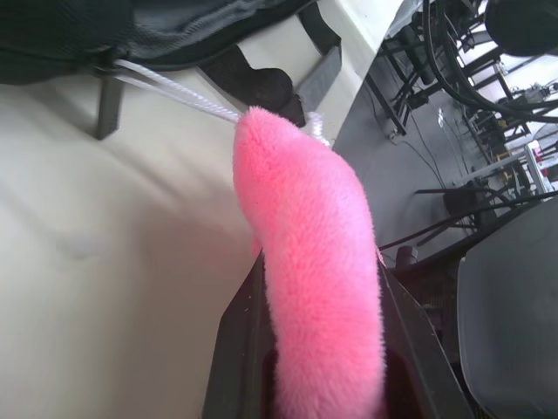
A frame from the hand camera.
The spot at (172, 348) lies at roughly 98 mm from the camera.
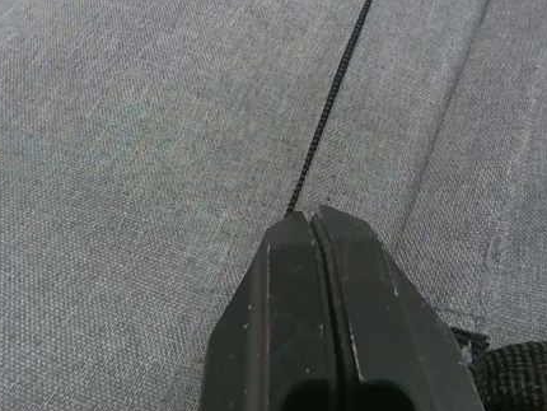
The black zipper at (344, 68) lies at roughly 117 mm from the camera.
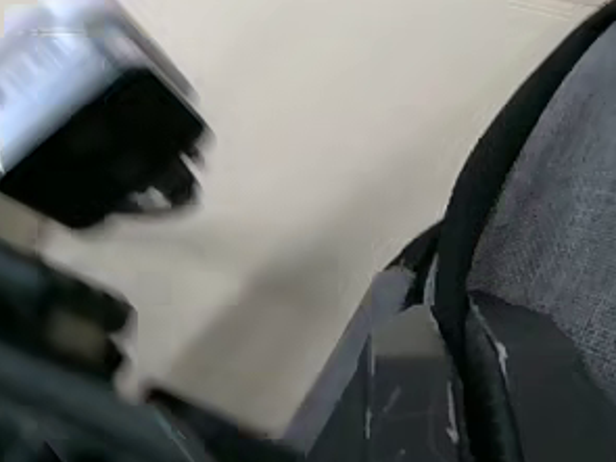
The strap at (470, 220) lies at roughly 102 mm from the camera.
